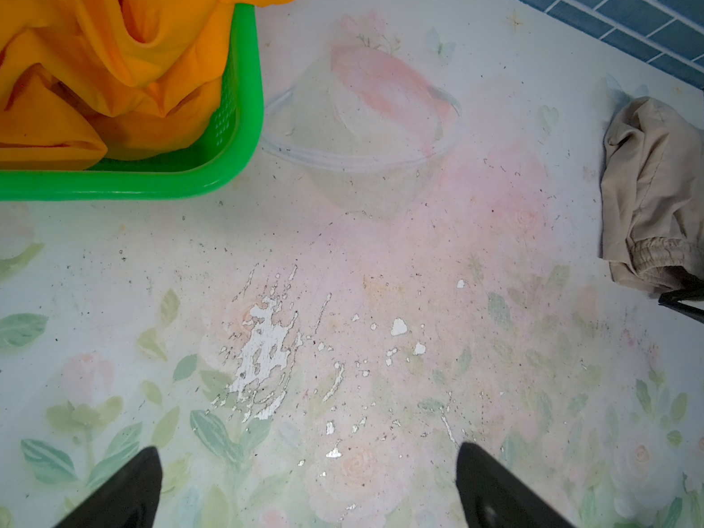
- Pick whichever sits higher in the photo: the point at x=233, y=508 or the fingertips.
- The fingertips.
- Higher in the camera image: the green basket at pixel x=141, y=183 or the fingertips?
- The green basket at pixel x=141, y=183.
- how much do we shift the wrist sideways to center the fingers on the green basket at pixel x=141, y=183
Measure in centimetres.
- 10.1 centimetres left.
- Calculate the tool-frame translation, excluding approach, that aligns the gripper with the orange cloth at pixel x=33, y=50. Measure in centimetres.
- 14.5 centimetres left; 12.0 centimetres up.
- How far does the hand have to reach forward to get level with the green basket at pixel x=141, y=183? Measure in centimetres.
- 13.3 centimetres.
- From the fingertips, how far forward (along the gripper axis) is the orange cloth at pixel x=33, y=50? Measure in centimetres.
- 13.8 centimetres.
